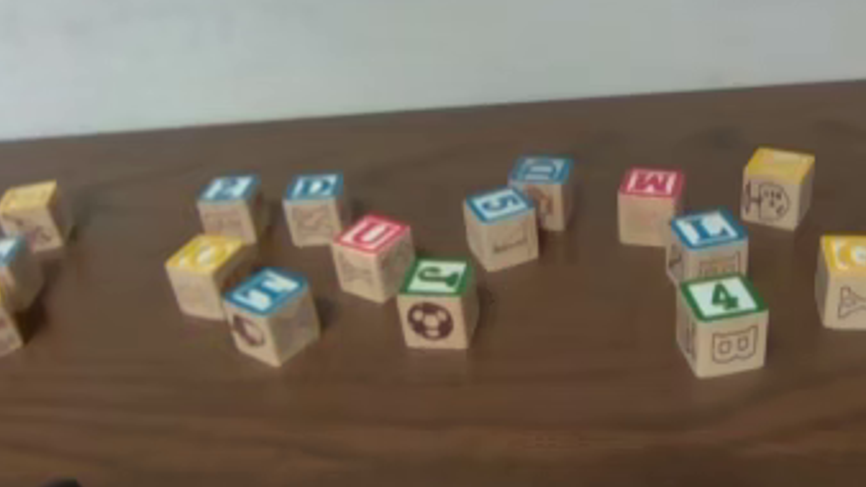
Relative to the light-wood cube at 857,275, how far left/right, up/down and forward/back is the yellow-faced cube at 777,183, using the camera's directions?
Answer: 9 mm to the left, 44 mm up, 76 mm forward
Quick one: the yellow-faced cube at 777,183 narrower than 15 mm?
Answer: No
